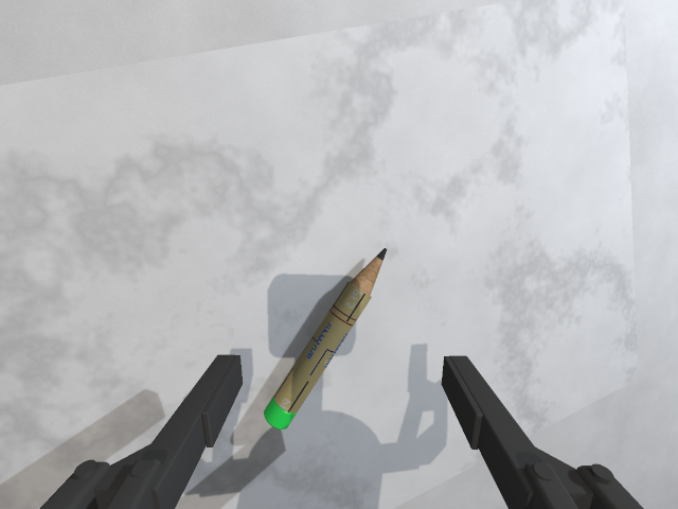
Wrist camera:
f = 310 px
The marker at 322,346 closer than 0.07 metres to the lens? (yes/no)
no
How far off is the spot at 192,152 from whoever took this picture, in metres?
0.144
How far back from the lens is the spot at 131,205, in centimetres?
14.1
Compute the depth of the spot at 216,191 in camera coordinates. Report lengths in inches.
5.9
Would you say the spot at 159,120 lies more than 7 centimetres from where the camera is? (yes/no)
yes
